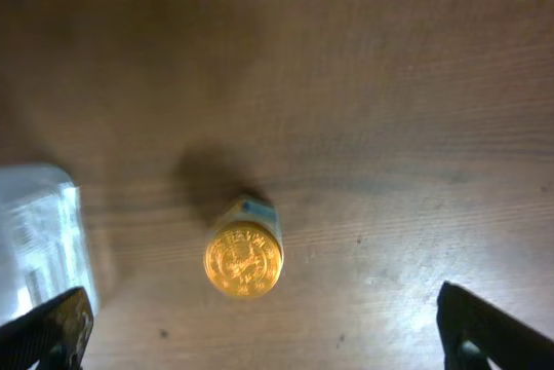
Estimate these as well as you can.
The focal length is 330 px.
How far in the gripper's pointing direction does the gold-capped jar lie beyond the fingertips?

2.5 inches

